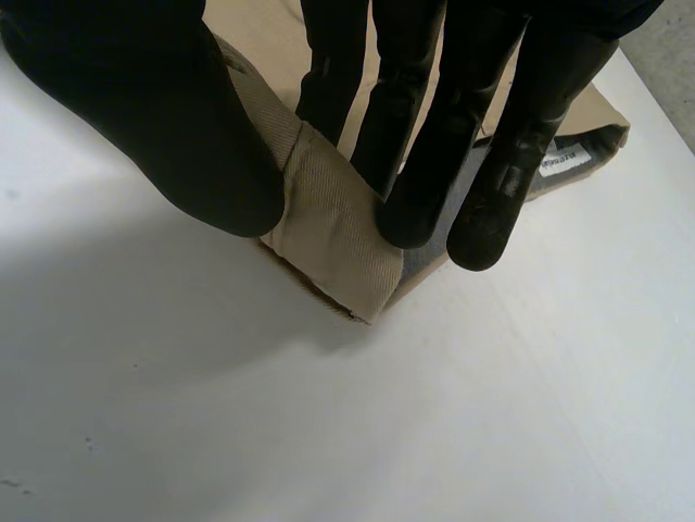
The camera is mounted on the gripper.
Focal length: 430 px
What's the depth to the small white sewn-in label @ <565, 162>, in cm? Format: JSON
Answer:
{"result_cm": 32.1}
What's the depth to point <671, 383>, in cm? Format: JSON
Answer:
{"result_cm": 27.8}
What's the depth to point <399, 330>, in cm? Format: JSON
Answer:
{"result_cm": 17.7}
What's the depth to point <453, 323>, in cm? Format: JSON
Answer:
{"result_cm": 19.5}
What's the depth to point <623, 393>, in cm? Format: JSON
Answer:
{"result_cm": 24.4}
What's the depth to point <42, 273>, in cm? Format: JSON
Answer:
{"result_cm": 12.3}
